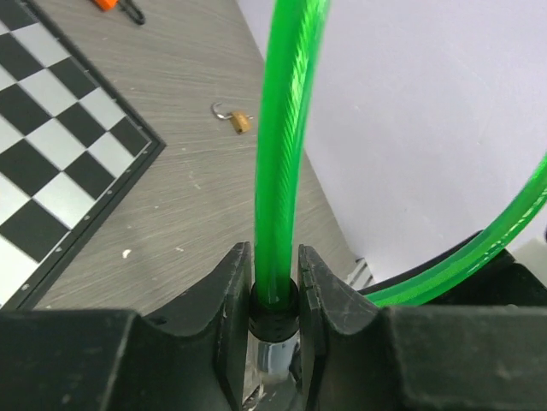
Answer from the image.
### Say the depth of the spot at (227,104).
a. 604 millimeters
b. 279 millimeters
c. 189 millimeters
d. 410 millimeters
a.

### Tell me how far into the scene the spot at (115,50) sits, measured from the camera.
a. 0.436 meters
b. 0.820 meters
a.

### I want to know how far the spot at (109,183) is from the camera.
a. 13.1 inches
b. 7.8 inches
a.

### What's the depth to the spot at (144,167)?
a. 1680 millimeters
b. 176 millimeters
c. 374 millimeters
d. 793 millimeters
c.

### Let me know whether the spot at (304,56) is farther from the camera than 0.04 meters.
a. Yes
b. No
a.

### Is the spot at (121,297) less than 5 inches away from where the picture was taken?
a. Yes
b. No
b.

